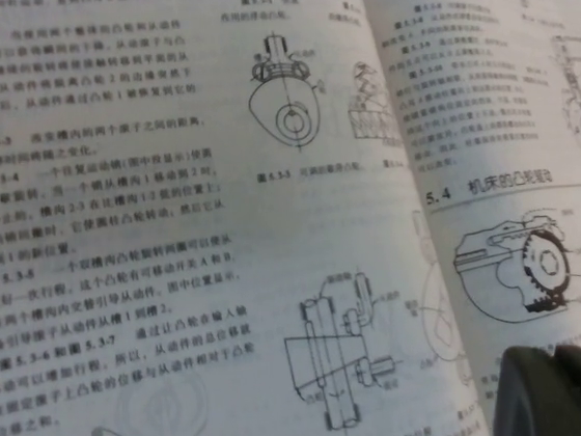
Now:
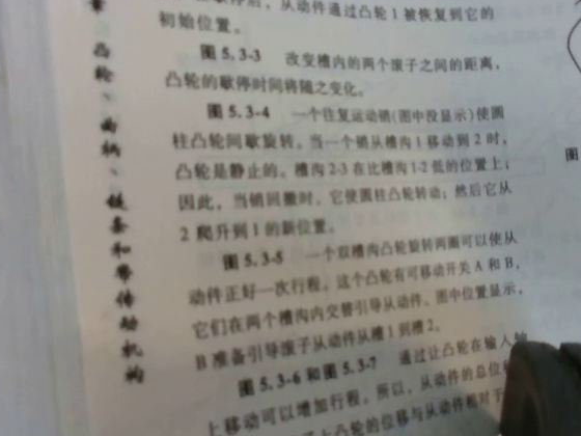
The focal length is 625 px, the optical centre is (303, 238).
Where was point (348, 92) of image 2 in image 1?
[83, 153]
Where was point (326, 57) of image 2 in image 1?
[64, 132]
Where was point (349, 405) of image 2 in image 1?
[90, 370]
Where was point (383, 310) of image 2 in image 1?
[120, 302]
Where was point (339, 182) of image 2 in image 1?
[78, 215]
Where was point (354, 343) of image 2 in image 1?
[95, 327]
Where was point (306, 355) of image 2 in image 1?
[54, 339]
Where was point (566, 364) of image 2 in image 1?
on the gripper
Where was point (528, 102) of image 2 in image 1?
[224, 147]
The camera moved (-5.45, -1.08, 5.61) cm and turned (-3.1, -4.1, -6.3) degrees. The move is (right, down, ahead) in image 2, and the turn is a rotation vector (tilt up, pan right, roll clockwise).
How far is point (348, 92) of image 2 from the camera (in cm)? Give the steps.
Match in image 1: (83, 153)
Lens distortion: small
Corrected for the turn = (83, 153) rotated by (3.1, 4.1, 6.3) degrees = (142, 100)
Shift in x = 142 − 348 = -206 px
Pixels from centre = 142 − 303 = -161 px
Depth = (focal length × move right − pixels from centre × move ahead) / shift = (625 × (-5.45) − (-161) × 5.61) / (-206) = (-3406.25 − (-903.21)) / (-206) = -2503.04 / (-206) = 12.2 cm
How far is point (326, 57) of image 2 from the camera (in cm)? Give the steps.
Match in image 1: (64, 132)
Lens distortion: small
Corrected for the turn = (64, 132) rotated by (3.1, 4.1, 6.3) degrees = (126, 77)
Shift in x = 126 − 326 = -200 px
Pixels from centre = 126 − 303 = -177 px
Depth = (focal length × move right − pixels from centre × move ahead) / shift = (625 × (-5.45) − (-177) × 5.61) / (-200) = (-3406.25 − (-992.97)) / (-200) = -2413.28 / (-200) = 12.1 cm
